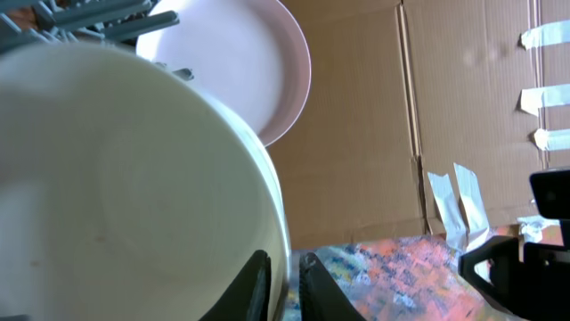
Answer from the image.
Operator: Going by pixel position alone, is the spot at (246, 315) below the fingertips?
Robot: Yes.
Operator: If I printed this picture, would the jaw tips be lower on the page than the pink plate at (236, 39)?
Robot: Yes.
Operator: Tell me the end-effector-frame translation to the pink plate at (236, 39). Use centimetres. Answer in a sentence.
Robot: Move 5.6 cm left, 5.2 cm up and 28.2 cm forward.
